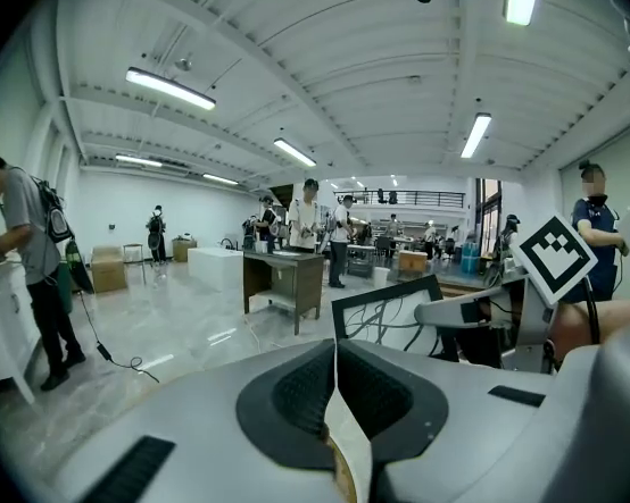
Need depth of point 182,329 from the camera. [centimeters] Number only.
142.9

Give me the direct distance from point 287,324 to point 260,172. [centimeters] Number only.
461.4

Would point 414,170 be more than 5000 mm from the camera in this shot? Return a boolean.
false

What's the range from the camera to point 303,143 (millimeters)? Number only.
3349

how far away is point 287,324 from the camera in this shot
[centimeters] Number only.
177.5

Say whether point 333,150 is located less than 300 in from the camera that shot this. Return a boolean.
true

